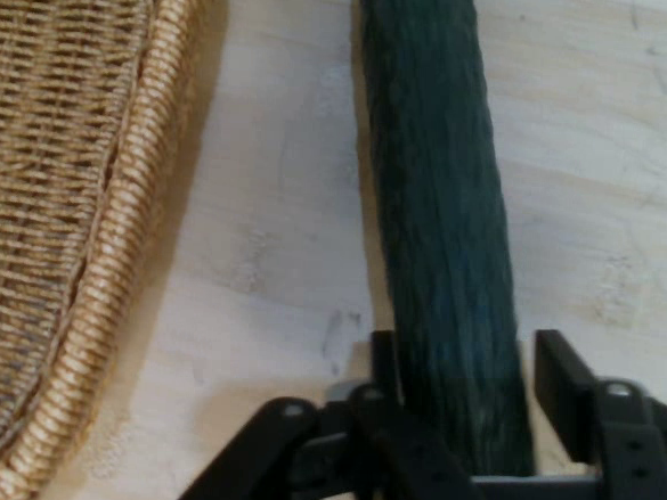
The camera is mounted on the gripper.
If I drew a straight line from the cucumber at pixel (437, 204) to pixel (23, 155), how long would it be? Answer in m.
0.165 metres
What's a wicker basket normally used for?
It's normally used for holding or carrying things.
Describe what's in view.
A long dark green cucumber-like object lies on a pale wooden surface beside a woven wicker basket, with a black gripper's jaws around its lower end.
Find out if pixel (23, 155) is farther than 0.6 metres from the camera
Nope
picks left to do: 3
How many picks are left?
There are 3 picks left.
